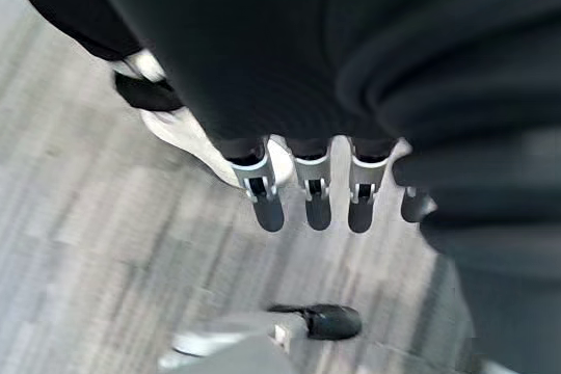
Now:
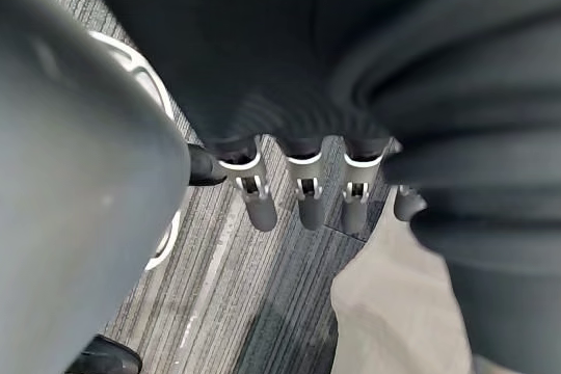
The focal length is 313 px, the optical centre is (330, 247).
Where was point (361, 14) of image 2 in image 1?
on the gripper
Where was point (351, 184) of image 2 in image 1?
on the gripper
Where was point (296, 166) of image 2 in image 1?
on the gripper
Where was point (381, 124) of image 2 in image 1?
on the gripper
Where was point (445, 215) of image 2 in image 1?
on the gripper
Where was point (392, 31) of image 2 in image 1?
on the gripper
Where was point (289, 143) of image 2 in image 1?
on the gripper
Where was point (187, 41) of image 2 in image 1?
on the gripper
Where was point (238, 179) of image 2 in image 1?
on the gripper
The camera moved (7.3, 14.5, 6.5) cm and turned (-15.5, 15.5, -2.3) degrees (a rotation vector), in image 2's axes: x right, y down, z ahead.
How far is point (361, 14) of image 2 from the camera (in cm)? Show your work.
Match in image 1: it moves with the camera, so can't triangulate
Depth by eye ≈ 5.0 cm
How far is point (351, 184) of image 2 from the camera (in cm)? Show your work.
Match in image 1: it moves with the camera, so can't triangulate
Depth by eye ≈ 15.5 cm
